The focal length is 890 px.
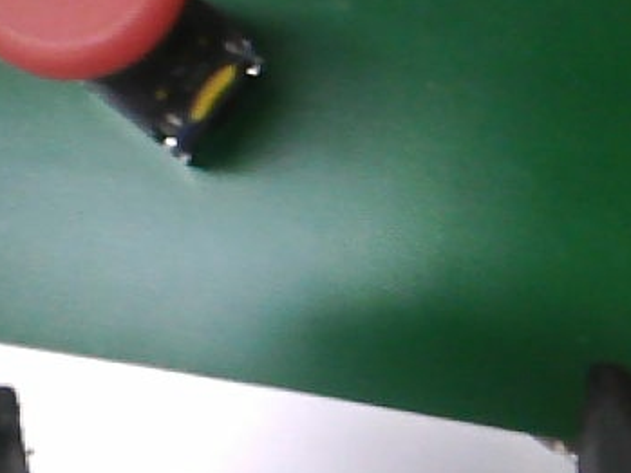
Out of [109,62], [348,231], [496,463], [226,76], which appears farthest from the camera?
[496,463]

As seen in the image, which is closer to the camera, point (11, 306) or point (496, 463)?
point (11, 306)

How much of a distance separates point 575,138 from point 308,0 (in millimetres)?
69

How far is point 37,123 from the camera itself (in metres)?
0.208

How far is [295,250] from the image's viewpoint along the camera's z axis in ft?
0.666

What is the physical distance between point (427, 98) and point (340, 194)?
3.0 centimetres

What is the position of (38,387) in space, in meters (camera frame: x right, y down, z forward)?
(-0.085, 0.046, 0.274)

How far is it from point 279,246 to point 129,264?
3.5cm

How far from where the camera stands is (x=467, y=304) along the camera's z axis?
200 millimetres

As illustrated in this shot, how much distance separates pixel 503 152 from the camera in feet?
0.665

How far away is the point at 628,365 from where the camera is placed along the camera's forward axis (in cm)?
19.7

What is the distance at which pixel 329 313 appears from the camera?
20.1cm

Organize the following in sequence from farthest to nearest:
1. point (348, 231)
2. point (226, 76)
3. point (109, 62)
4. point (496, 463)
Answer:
point (496, 463) > point (348, 231) > point (226, 76) > point (109, 62)

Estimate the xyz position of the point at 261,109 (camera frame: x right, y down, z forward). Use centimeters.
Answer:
(-1.3, -3.0, 20.6)

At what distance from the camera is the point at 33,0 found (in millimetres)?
126

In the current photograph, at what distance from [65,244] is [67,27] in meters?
0.089

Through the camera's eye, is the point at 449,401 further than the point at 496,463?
No

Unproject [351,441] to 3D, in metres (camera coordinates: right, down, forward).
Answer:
(0.011, 0.060, 0.265)

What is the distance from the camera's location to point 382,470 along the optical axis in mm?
263

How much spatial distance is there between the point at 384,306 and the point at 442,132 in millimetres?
42

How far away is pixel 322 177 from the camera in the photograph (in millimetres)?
204

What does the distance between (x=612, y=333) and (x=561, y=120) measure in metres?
0.049

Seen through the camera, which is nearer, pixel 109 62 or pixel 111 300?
pixel 109 62
